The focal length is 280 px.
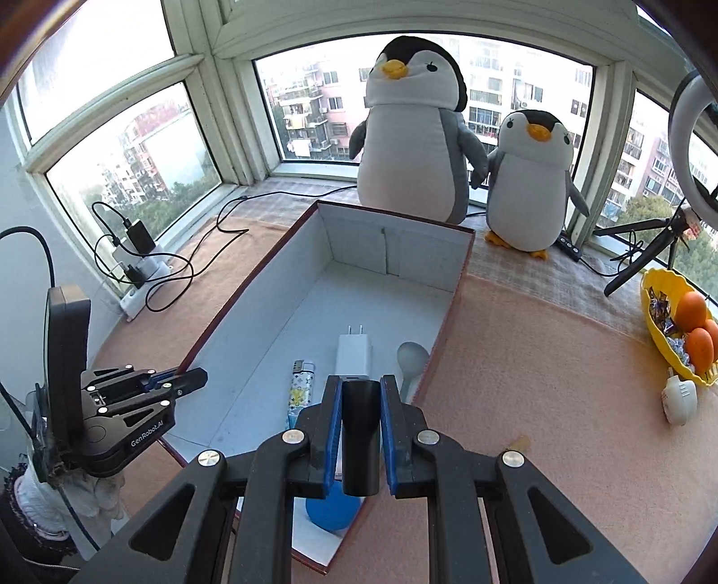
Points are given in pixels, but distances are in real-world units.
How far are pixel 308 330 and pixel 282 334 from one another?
1.32 inches

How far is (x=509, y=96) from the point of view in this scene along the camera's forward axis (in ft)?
0.977

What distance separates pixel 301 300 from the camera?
0.354 metres

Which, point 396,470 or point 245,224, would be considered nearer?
point 396,470

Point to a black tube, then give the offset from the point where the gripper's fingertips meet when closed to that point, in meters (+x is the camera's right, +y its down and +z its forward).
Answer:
[361,442], offset (-0.001, 0.016, -0.026)

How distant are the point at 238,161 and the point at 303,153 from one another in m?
0.158

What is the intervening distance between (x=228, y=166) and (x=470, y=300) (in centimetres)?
61.2

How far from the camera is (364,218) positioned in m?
0.304

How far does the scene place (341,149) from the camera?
52.6cm

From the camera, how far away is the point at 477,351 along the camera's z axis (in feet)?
0.943

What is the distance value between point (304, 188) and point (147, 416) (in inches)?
20.80

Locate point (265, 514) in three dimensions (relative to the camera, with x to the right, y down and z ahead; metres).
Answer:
(-0.021, 0.044, 0.046)

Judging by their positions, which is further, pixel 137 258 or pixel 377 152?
pixel 137 258

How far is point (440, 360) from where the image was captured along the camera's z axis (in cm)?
28.7

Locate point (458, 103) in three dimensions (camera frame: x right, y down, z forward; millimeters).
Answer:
(131, -278, 273)

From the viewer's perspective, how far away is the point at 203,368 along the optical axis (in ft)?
0.743

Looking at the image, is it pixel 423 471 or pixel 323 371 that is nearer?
pixel 423 471

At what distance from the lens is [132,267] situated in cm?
37.3
